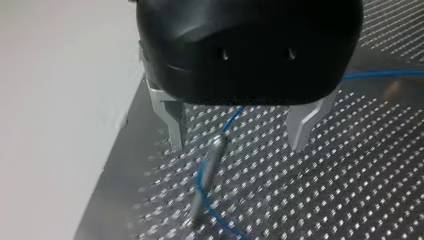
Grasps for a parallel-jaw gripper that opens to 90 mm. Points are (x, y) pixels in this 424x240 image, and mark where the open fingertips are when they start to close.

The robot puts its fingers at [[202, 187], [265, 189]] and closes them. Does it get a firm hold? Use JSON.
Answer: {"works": false, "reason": "misses"}

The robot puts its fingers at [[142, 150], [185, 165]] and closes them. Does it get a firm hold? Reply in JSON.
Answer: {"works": false, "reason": "misses"}

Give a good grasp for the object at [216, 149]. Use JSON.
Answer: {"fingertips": [[191, 156], [233, 170]]}

